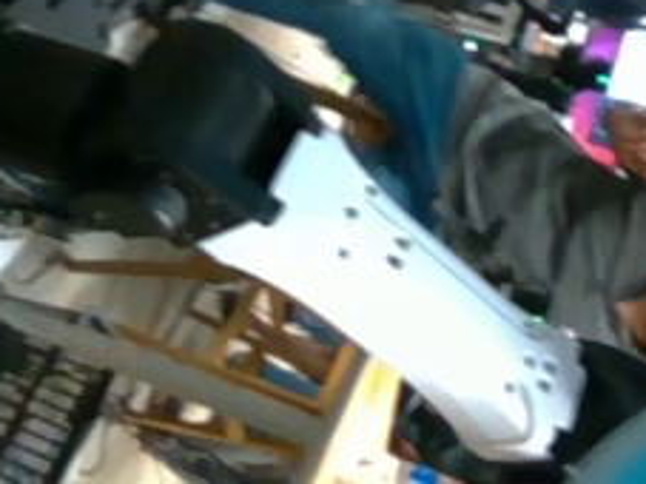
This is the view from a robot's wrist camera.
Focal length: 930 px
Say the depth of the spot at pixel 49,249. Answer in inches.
83.1
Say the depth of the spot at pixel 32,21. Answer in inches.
17.1
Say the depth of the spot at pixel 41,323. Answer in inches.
74.6
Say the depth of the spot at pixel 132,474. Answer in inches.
113.8
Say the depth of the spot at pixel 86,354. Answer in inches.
74.7
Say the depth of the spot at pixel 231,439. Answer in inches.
90.5
